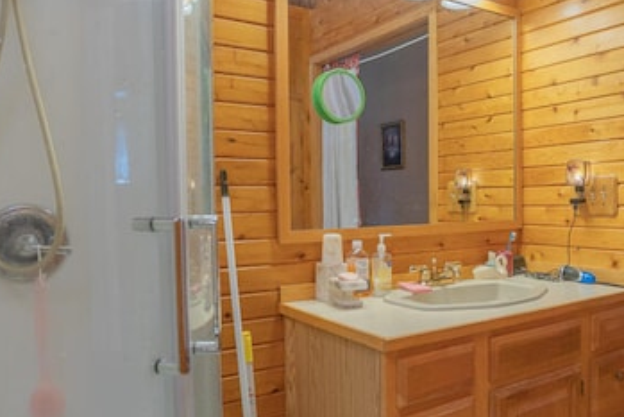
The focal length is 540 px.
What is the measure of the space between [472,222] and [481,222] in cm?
5

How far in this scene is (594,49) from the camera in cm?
203

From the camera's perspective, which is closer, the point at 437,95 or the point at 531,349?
the point at 531,349

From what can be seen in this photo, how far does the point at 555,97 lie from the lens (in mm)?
2203

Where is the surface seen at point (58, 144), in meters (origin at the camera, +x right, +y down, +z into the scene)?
(-0.60, -0.15, 1.39)

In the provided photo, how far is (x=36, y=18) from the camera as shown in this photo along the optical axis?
1358 mm

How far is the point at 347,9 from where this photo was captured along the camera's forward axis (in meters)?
1.92

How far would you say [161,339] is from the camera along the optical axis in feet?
4.15

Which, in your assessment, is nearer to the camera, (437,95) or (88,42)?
(88,42)

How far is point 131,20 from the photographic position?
4.50ft

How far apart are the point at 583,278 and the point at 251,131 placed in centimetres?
139

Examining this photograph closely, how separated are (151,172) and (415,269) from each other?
3.57ft

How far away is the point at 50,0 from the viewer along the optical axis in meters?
1.37

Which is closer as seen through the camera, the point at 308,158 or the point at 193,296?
the point at 193,296

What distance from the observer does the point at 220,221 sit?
5.48 feet

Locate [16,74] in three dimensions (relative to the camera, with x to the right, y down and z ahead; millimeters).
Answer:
(-668, -305, 1353)

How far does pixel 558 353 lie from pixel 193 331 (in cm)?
119

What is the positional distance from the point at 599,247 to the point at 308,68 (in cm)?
132

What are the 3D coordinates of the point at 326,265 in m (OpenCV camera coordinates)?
(0.05, 0.19, 1.79)

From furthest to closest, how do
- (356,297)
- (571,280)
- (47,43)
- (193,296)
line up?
(571,280) > (356,297) > (47,43) > (193,296)

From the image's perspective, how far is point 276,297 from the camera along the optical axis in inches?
70.6

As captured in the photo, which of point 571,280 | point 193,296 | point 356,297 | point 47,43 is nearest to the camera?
point 193,296

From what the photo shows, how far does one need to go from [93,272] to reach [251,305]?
52 cm
